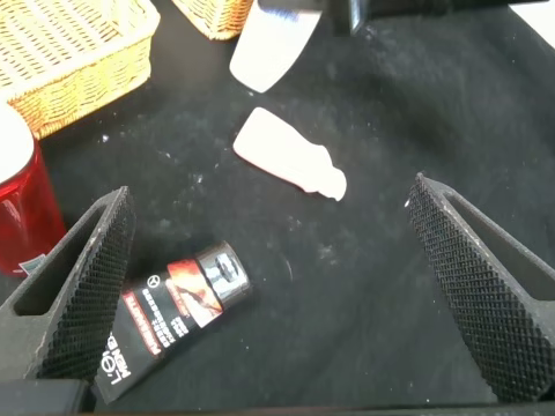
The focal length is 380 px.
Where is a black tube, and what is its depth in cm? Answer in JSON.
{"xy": [185, 295], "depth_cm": 26.3}
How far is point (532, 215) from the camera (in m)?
0.452
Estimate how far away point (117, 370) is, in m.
0.259
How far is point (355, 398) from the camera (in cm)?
30.7
